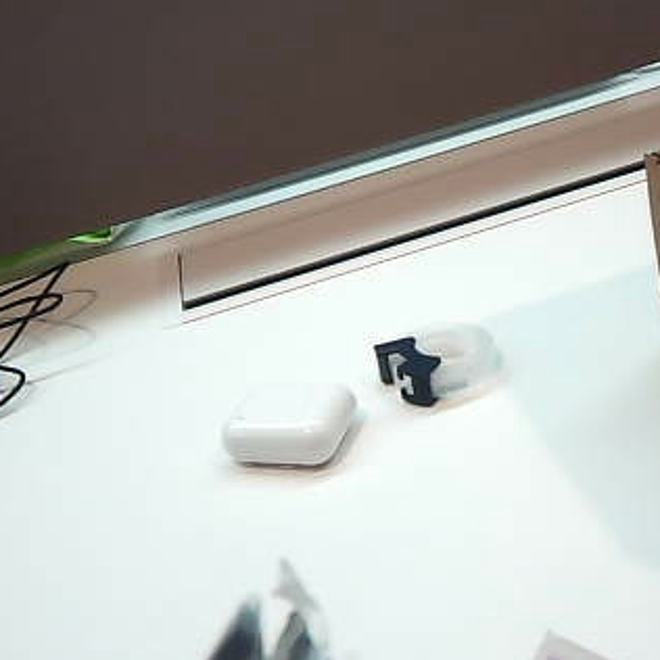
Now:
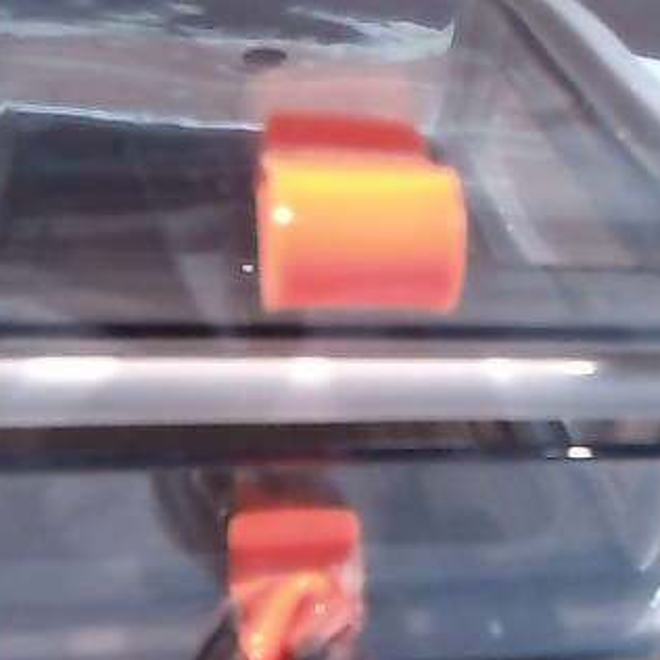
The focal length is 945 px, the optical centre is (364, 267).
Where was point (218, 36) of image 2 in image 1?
out of view
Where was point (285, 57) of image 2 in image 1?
out of view
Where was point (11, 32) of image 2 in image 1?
out of view
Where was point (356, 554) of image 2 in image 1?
out of view
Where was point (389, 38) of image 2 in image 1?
out of view
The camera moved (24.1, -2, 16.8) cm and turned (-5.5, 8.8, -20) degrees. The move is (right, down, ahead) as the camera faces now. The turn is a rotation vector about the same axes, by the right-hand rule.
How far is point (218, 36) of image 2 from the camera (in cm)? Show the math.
Same point in image 1: out of view, so can't triangulate
Estimated depth ≈ 8.3 cm
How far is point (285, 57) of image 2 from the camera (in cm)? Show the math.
Same point in image 1: out of view, so can't triangulate
Estimated depth ≈ 8.5 cm
